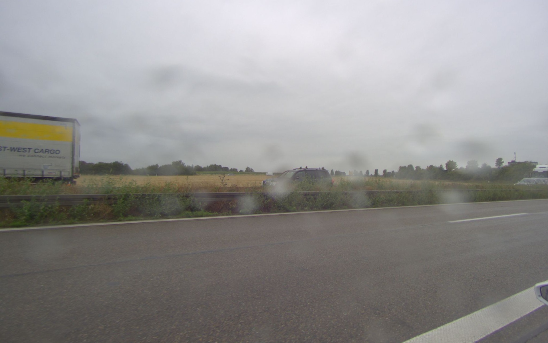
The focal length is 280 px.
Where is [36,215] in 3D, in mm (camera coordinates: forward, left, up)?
(7614, 6485, -1090)

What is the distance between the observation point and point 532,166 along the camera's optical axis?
161ft

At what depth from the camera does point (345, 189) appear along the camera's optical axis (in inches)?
521

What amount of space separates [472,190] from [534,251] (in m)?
15.4

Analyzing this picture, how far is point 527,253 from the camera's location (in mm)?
5578

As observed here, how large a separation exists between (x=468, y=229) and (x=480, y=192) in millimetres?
13980

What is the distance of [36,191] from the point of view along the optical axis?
312 inches

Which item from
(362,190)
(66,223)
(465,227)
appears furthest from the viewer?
(362,190)

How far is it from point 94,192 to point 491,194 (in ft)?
77.8

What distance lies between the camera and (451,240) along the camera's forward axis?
21.3ft

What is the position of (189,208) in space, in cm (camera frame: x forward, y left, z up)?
(971, 300, -117)

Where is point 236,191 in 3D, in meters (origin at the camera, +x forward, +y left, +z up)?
(10.59, 1.50, -0.66)

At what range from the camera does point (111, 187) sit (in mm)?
9097

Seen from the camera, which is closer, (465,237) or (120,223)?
(465,237)

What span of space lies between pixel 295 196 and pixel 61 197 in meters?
7.76

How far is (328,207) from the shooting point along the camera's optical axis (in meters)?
12.0

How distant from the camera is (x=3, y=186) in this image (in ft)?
25.7

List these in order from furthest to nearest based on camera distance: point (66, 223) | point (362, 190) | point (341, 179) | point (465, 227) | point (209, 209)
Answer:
point (341, 179) → point (362, 190) → point (209, 209) → point (465, 227) → point (66, 223)

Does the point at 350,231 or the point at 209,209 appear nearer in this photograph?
the point at 350,231

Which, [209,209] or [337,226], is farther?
[209,209]

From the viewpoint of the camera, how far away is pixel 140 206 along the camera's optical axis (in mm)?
9447

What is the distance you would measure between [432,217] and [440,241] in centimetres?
407

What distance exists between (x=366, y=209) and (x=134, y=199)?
8.67m
